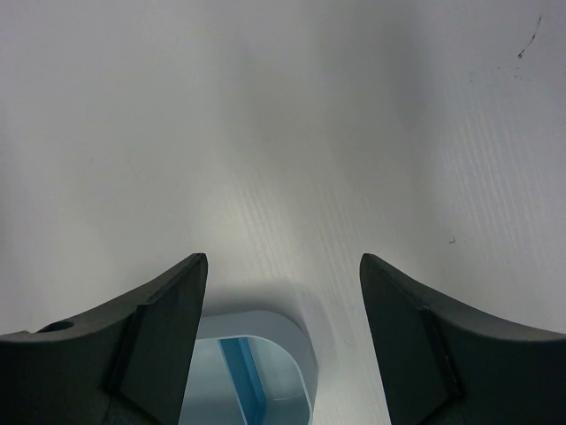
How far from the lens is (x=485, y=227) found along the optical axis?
0.757 feet

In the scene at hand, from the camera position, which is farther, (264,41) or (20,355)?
(264,41)

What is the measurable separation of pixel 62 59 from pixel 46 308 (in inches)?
9.34

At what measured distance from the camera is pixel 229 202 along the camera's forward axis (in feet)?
0.878

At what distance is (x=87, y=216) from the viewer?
0.302 meters

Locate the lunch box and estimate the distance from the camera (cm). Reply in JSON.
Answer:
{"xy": [252, 371], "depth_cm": 30.5}

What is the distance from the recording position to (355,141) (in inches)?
9.24

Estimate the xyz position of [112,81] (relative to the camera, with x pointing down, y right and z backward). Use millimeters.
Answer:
(-103, -132, -261)

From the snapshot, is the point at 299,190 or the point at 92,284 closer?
the point at 299,190

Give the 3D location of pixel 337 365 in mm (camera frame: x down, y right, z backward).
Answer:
(123, 42, -286)

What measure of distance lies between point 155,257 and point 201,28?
0.601 ft

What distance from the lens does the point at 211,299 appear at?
0.296 meters

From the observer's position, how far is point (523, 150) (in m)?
0.213

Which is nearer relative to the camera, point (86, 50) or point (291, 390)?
point (86, 50)

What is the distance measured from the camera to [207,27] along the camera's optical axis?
9.26 inches

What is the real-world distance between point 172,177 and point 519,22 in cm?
24.9

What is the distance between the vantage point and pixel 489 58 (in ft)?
0.670

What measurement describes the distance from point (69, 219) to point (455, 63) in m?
0.326
